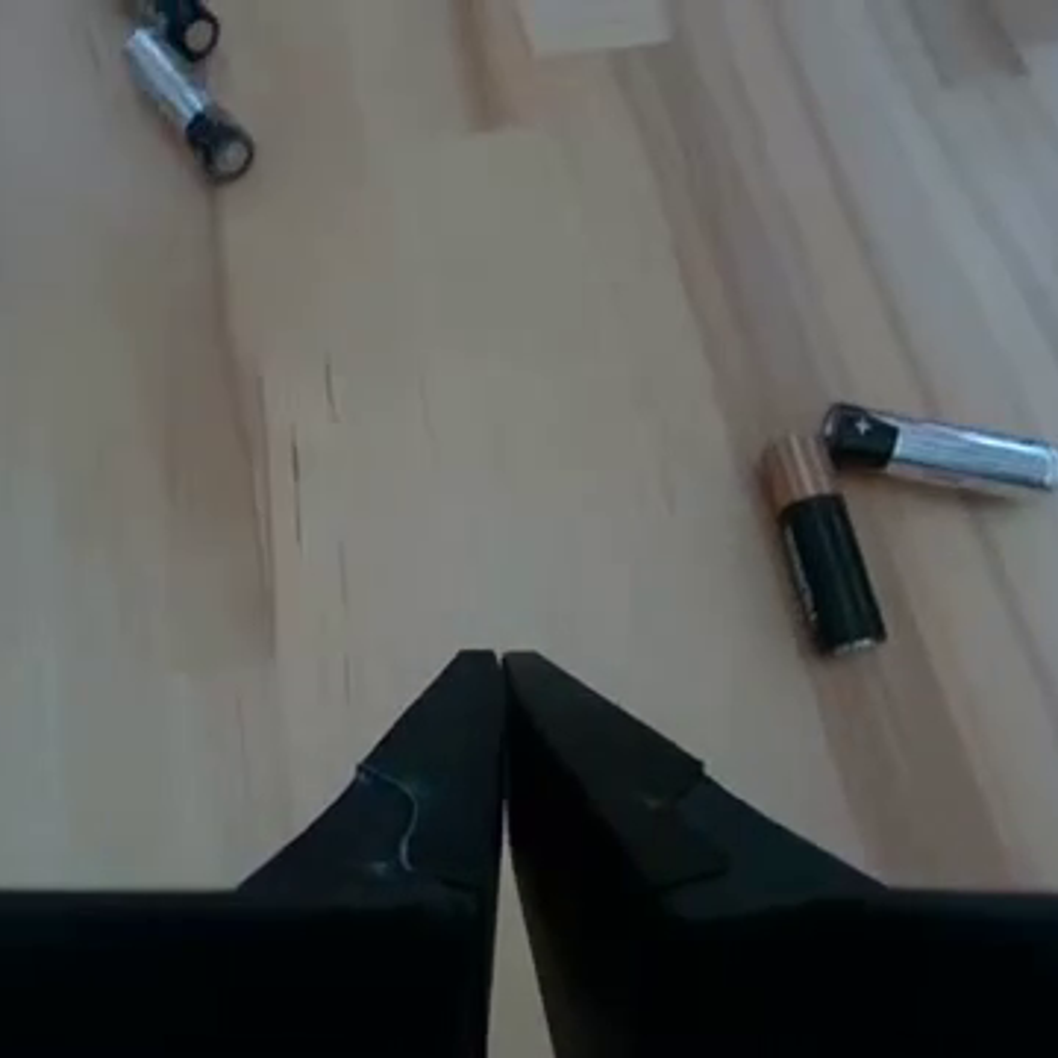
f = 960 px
If the silver-and-black battery at x=207, y=127 had to go to where the black-and-silver battery at x=938, y=454 is, what would the move be in the camera's left/right, up/down and forward/back directions? Answer in centimetres.
Right by 16.9 cm, down by 8.9 cm and back by 4.3 cm

With the copper-banded battery at x=794, y=465 as the reference, is the silver-and-black battery at x=207, y=127 down or up on screen?
Up

I'm trying to figure out the layout here. Is the copper-banded battery at x=794, y=465 on the left or the right of the silver-and-black battery at x=207, y=127 in the photo?
Right

With the gripper fingers opening to 3.7 cm, is the copper-banded battery at x=794, y=465 too wide to fit between them?
No

